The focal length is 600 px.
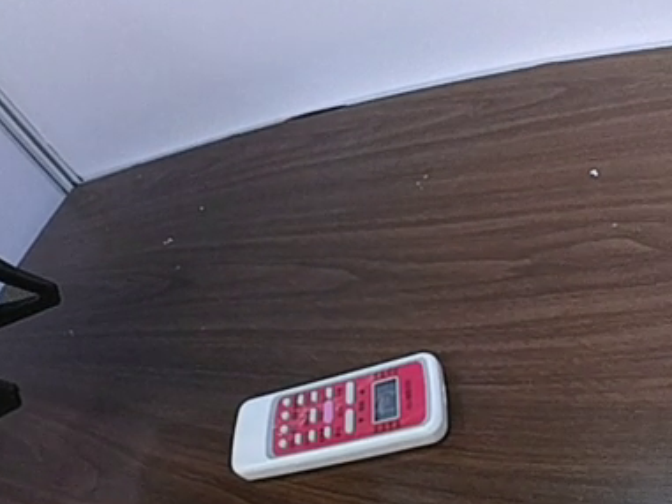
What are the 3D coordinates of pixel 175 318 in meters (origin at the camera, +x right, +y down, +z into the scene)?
(-0.138, 0.056, 0.499)

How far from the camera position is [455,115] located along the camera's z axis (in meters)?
0.514

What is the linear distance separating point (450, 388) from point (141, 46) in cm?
56.7

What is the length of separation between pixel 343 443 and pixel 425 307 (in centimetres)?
10.7

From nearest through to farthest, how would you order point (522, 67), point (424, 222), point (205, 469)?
point (205, 469), point (424, 222), point (522, 67)

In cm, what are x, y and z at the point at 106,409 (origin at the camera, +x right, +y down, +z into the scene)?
(-18.9, 12.8, 45.7)

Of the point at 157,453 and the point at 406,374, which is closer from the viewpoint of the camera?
the point at 406,374

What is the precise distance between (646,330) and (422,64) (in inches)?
15.06

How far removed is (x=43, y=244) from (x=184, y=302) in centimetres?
40.8

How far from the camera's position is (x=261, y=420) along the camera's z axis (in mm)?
349

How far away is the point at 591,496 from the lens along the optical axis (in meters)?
0.244

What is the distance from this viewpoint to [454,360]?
0.336 metres

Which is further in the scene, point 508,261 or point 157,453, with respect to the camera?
point 157,453

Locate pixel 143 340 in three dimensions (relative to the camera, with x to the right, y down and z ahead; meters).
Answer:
(-0.167, 0.076, 0.499)

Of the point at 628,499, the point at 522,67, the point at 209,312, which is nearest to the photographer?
the point at 628,499

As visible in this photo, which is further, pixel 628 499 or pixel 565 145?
pixel 565 145

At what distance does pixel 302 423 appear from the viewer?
333 mm

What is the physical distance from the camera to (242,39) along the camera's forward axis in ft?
2.072

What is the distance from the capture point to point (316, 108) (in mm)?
673

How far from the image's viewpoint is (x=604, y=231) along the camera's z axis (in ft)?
1.145

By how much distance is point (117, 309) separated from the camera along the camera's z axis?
56.1 centimetres

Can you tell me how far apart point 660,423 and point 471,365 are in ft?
0.370

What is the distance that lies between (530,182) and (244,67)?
0.382 metres
